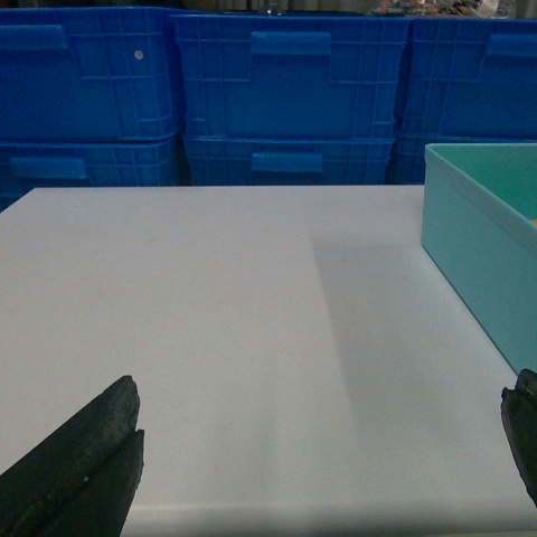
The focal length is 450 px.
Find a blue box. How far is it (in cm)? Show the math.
Position in the image: (266, 77)
Opposite edges: (184, 75), (398, 78)
Apparent size = √((398 - 184)² + (78 - 75)²) = 214 px
Actual size ≈ 28.6 cm
Depth = focal length × actual size / apparent size = 450 × 28.6 / 214 = 60.1 cm
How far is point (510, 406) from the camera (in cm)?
10.2
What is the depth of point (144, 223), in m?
0.522
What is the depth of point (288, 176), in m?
0.663
